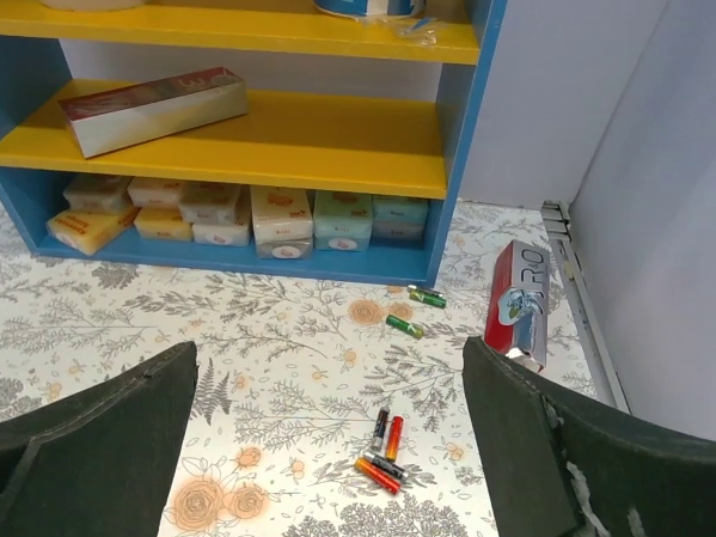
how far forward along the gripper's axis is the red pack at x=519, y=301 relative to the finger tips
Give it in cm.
The forward offset of the red pack at x=519, y=301 from the gripper's fingertips along the gripper's pointing direction is 23.7 cm.

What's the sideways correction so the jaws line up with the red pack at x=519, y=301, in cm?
Compared with the fingertips, the red pack at x=519, y=301 sits off to the side by 20.0 cm to the right.

